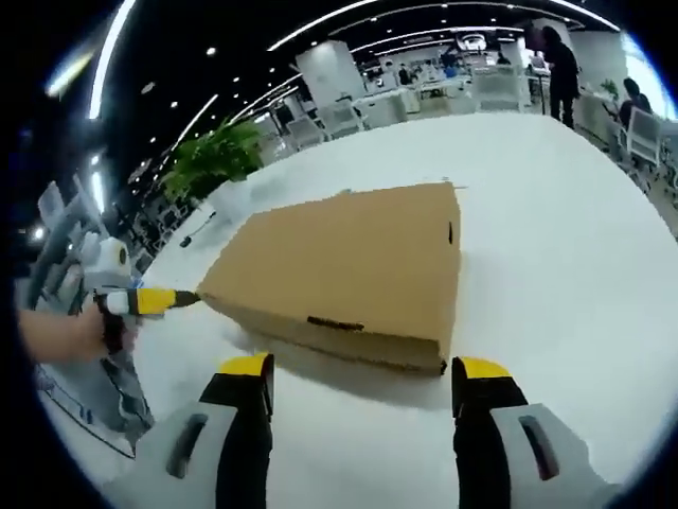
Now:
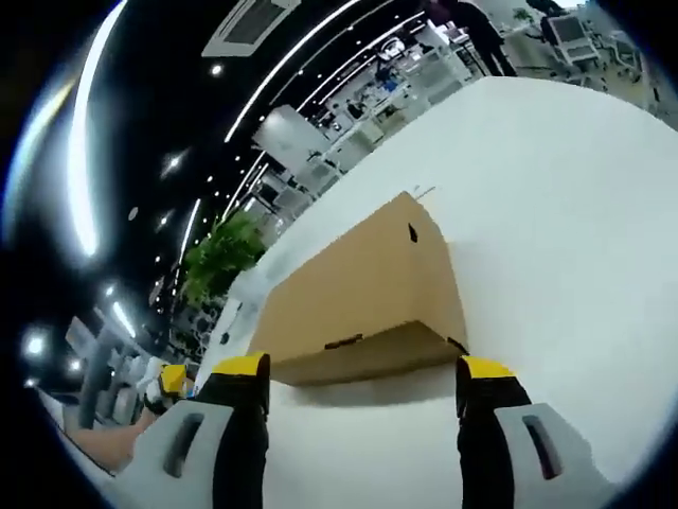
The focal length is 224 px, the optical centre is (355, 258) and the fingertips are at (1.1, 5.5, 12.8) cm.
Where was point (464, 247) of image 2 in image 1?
[475, 260]
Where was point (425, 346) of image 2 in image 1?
[415, 356]
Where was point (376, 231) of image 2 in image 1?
[404, 209]
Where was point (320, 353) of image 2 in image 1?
[300, 322]
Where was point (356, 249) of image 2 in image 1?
[375, 218]
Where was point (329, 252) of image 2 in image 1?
[334, 206]
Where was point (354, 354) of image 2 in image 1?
[334, 337]
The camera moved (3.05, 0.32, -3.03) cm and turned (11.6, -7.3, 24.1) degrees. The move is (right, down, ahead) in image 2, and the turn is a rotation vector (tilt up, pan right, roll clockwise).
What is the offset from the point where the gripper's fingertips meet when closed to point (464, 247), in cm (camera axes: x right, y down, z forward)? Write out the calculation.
Match in image 1: (475, 260)
Lens distortion: small
Without the rotation = (475, 260) rotated by (-11.6, 7.3, -24.1) degrees = (513, 247)
Shift in x = 513 - 464 = 49 px
Pixels from centre = 513 - 355 = 158 px
Depth = (focal length · move right - pixels from centre · move ahead) / shift = (224 · 3.05 - 158 · (-3.03)) / 49 = (683.2 - (-478.74)) / 49 = 1161.94 / 49 = 23.7 cm
Right of the camera ≈ 12.6 cm
Down from the camera ≈ -1.2 cm
Offset = (right, down, depth) - fingertips = (12.6, -1.2, 23.7) - (1.1, 5.5, 12.8) = (11.5, -6.7, 10.9) cm
If I closed now, would that point be between the fingertips? no
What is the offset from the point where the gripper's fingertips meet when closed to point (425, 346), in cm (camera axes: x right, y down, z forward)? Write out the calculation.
Match in image 1: (415, 356)
Lens distortion: small
Without the rotation = (415, 356) rotated by (-11.6, 7.3, -24.1) degrees = (507, 375)
Shift in x = 507 - 425 = 82 px
Pixels from centre = 507 - 355 = 152 px
Depth = (focal length · move right - pixels from centre · move ahead) / shift = (224 · 3.05 - 152 · (-3.03)) / 82 = (683.2 - (-460.56)) / 82 = 1143.76 / 82 = 13.9 cm
Right of the camera ≈ 4.8 cm
Down from the camera ≈ 6.0 cm
Offset = (right, down, depth) - fingertips = (4.8, 6.0, 13.9) - (1.1, 5.5, 12.8) = (3.7, 0.5, 1.1) cm
If I closed now, would that point be between the fingertips? maybe
